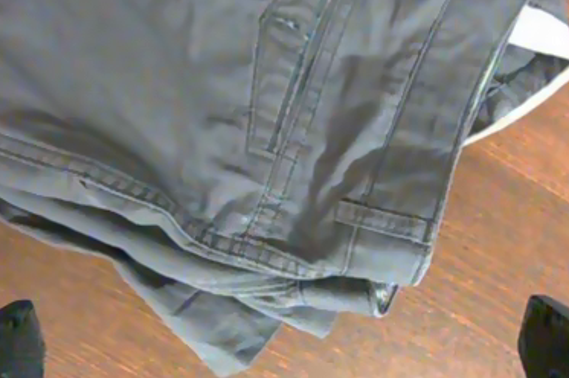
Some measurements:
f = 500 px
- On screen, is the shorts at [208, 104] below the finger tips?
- no
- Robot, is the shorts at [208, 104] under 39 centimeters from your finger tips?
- yes
